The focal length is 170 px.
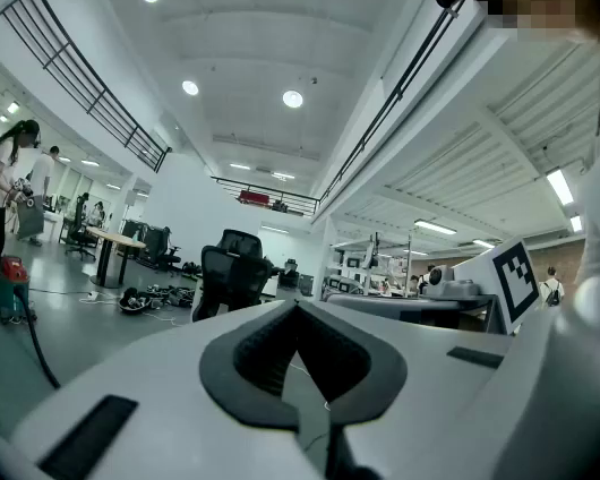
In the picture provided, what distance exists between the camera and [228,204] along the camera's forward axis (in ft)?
15.963

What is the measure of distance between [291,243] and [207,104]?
6.766 metres

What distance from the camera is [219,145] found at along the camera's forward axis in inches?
297.45

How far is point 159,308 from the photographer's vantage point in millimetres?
1956

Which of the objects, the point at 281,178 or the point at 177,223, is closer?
the point at 177,223

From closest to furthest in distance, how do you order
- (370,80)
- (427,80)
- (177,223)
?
(427,80), (370,80), (177,223)

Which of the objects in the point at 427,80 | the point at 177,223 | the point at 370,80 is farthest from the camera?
the point at 177,223

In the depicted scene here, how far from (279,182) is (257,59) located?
6.957 meters

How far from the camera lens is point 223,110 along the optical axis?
17.288 ft

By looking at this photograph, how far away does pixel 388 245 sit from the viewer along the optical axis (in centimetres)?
223.4

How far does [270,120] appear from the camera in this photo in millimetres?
5603

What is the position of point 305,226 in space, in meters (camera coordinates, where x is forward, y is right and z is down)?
(6.822, 0.204, -0.516)

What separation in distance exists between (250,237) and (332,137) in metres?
5.994

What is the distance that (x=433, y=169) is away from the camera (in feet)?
6.652

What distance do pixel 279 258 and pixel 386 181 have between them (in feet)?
18.607

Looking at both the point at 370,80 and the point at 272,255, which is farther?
the point at 272,255

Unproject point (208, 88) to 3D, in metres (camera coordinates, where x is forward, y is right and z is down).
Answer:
(4.201, -3.230, -5.247)

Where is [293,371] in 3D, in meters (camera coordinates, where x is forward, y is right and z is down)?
(1.575, -0.054, 1.362)

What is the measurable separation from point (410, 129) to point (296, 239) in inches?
249.21

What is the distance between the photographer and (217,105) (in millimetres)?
5025

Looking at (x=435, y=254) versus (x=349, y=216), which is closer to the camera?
(x=349, y=216)

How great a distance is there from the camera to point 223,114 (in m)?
5.499

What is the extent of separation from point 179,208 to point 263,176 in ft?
20.167
